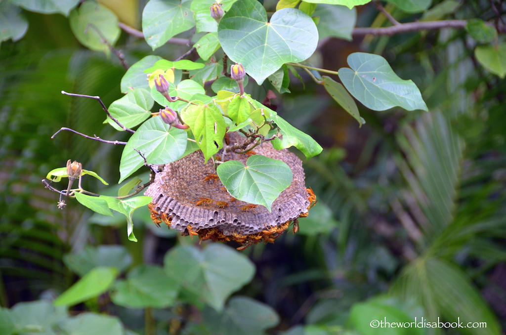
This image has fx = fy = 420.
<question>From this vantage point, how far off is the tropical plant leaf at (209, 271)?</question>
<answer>approx. 23.3 inches</answer>
